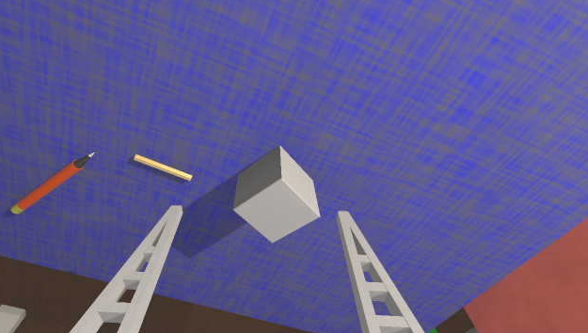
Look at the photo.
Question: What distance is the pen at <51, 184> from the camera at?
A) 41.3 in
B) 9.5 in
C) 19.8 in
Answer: B

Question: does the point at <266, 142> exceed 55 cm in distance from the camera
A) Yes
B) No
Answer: B

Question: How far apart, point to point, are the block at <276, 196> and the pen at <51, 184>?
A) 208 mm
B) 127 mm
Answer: A

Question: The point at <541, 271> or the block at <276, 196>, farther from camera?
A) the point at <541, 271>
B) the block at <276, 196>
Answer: A

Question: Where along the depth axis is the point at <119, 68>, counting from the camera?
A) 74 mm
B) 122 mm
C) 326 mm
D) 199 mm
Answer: D

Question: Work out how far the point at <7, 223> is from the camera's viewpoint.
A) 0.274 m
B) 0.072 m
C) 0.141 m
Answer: A

